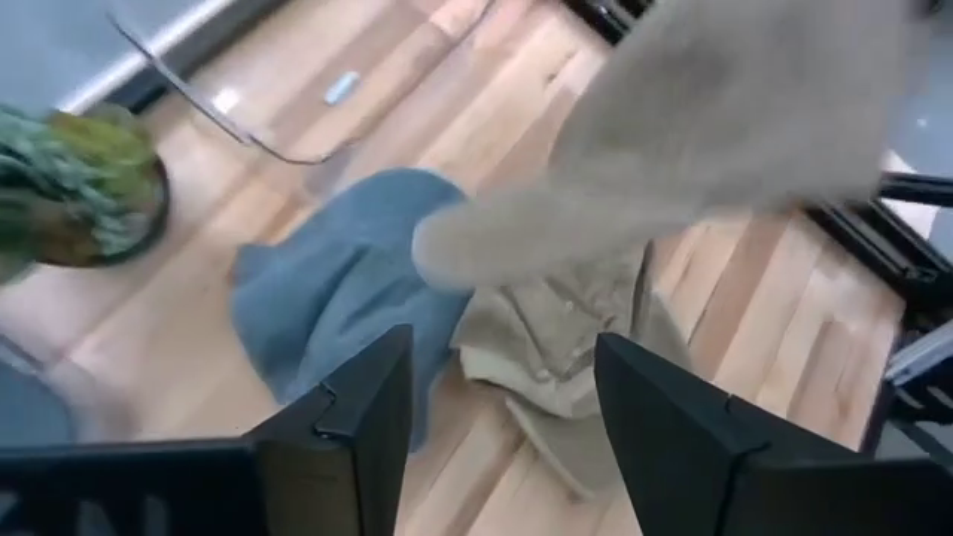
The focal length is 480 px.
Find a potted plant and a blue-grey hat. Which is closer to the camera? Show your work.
Potted plant: at (67, 185), depth: about 27.9 cm
Blue-grey hat: at (344, 300), depth: about 33.7 cm
Compare the depths: 27.9 < 33.7
Answer: potted plant
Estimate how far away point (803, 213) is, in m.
0.569
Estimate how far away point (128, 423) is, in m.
0.333
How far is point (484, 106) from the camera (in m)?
0.479
